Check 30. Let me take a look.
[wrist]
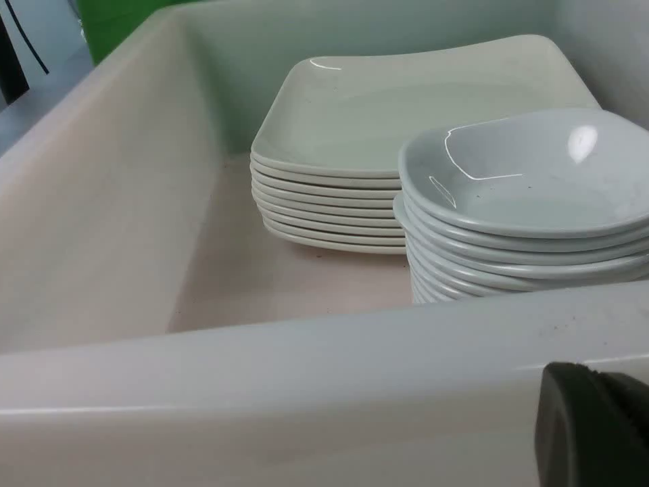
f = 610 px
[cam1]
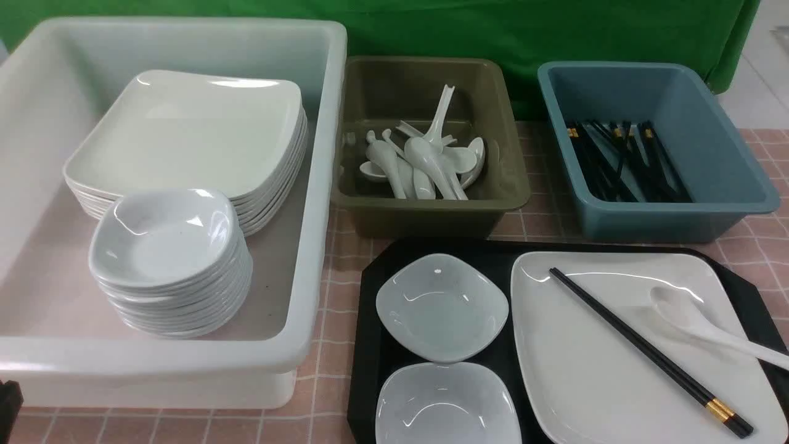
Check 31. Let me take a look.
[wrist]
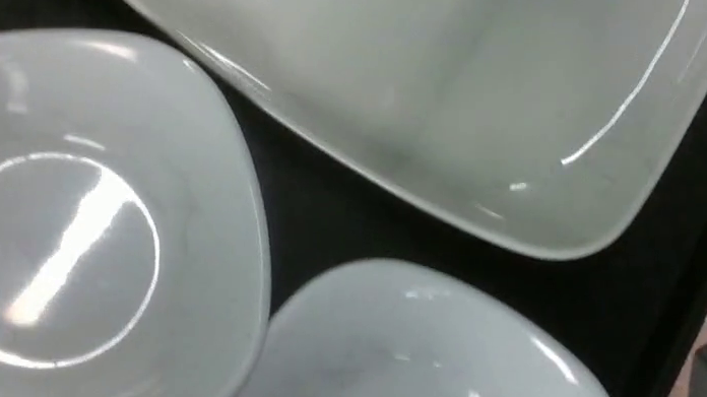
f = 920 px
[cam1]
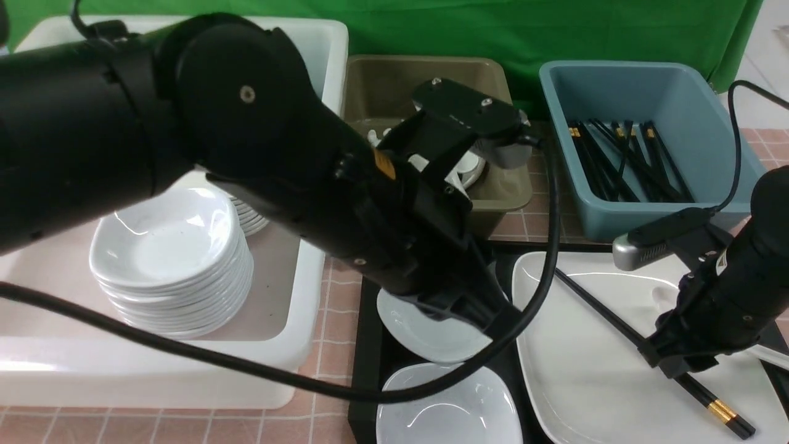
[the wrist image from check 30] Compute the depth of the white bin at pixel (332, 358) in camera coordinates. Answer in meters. 0.150 meters.
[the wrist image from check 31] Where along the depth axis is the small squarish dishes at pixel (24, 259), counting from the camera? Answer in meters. 0.288 meters.
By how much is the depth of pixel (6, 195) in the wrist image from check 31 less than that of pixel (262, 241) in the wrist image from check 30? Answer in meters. 0.188 meters.
